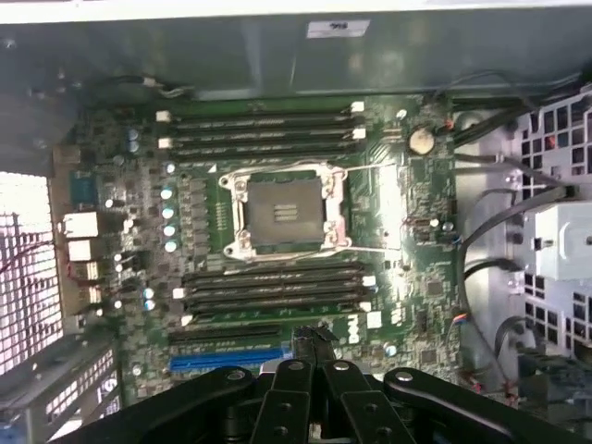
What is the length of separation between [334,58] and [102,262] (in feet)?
0.739

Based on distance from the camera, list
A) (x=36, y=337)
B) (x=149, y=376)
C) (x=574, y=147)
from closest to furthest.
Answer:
1. (x=36, y=337)
2. (x=574, y=147)
3. (x=149, y=376)

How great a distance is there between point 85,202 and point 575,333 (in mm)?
382

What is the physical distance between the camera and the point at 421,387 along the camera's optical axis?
0.312 feet

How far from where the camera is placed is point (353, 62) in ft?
0.756

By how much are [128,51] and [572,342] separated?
358 millimetres

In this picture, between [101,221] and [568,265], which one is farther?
[101,221]

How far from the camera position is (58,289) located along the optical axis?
9.91 inches

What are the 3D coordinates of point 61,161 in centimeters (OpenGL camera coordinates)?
(-16.8, 4.7, -25.9)

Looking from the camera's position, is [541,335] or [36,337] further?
[541,335]

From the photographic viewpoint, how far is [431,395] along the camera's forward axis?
91 mm

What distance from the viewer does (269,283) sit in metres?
0.293

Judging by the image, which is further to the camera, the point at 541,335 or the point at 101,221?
the point at 541,335

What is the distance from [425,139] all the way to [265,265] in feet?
0.540

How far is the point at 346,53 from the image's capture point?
0.706 ft

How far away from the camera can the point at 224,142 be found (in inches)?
11.24

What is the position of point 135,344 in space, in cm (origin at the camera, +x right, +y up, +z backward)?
(-13.0, -9.6, -29.4)

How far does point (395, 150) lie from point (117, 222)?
0.229 metres

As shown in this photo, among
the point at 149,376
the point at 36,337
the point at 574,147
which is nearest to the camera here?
the point at 36,337

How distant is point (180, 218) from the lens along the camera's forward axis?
28.9 centimetres

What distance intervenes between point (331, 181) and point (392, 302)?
0.373 feet

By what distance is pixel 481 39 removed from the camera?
0.203m

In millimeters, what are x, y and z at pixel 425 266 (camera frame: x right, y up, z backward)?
(109, -34, -305)
